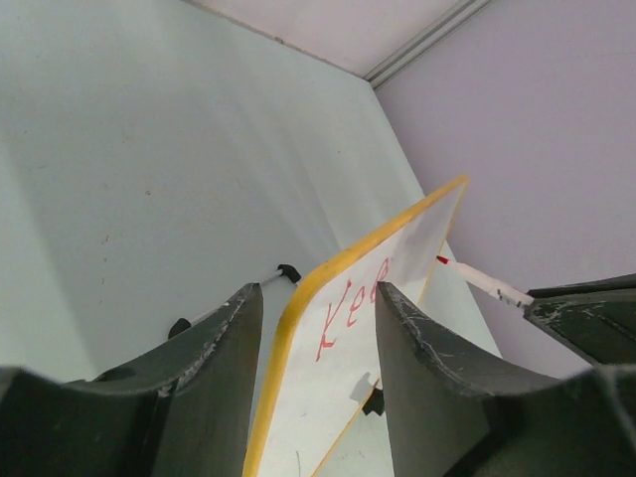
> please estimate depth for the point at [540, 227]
Estimated at 73 centimetres.
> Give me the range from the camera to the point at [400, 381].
Somewhere near 10 centimetres.
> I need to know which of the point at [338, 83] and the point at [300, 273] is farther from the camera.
That's the point at [338, 83].
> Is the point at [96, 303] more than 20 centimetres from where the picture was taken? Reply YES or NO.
YES
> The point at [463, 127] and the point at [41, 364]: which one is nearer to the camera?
Closer: the point at [41, 364]
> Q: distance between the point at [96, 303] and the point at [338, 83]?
Approximately 58 centimetres.
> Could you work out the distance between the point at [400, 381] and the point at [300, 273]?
It comes to 34 centimetres.
